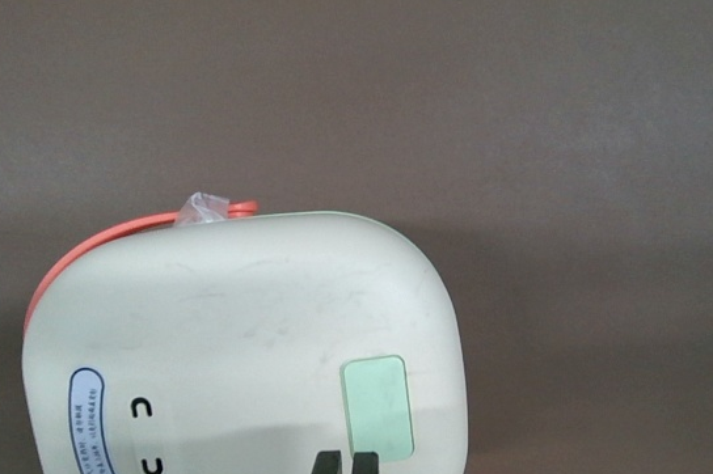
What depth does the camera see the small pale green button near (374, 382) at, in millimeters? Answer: 200 millimeters
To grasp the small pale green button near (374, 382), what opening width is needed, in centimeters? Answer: 2.5 centimeters
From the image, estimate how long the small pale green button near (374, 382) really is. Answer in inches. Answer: 1.7 inches
